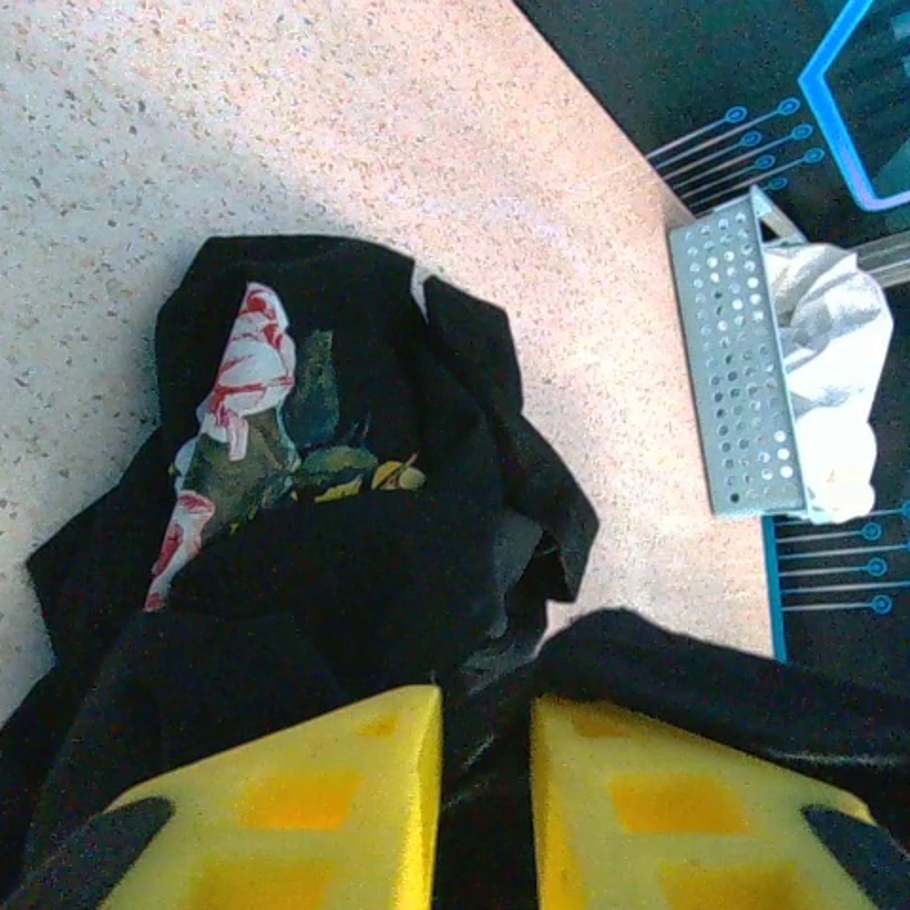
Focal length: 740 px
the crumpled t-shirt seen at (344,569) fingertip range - 0.127 m
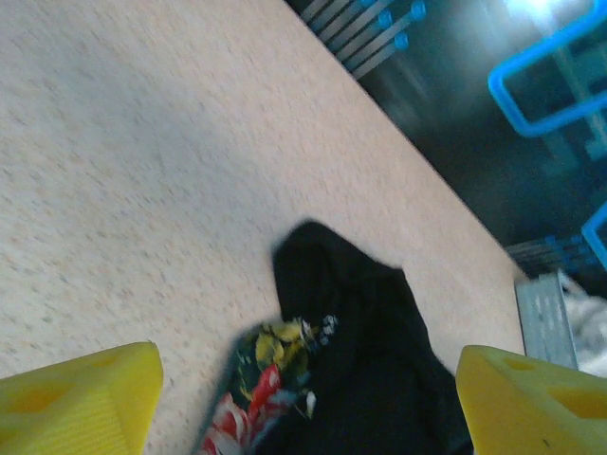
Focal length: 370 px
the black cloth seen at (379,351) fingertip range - 0.283 m
